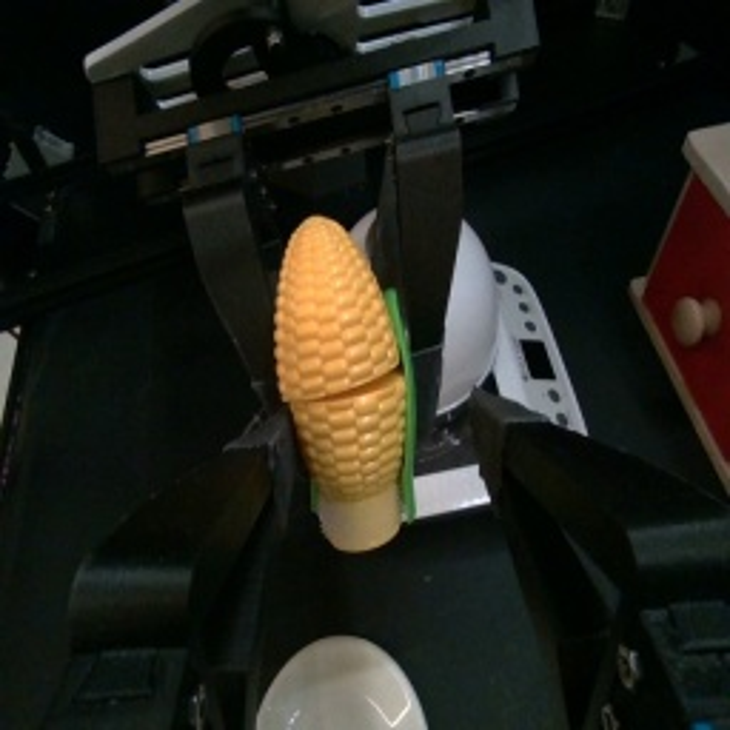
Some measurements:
Q: Which of these is closer to the viewer: the surface at x=674, y=303 or the surface at x=580, y=226?
[A] the surface at x=674, y=303
[B] the surface at x=580, y=226
A: A
Q: Where along the depth axis is the surface at x=429, y=557, counting from the camera?
[A] 281 millimetres
[B] 91 millimetres
[C] 495 millimetres
[D] 160 millimetres
A: A
Q: Along the viewing direction, how far away is the surface at x=600, y=337?
[A] 355 millimetres
[B] 664 millimetres
A: A
Q: What's the distance to the surface at x=386, y=454 from the camera position?
[A] 192 millimetres
[B] 271 millimetres
[C] 136 millimetres
[D] 384 millimetres
A: C
Q: The surface at x=608, y=369 closer than the surface at x=600, y=543?
[A] Yes
[B] No
A: B
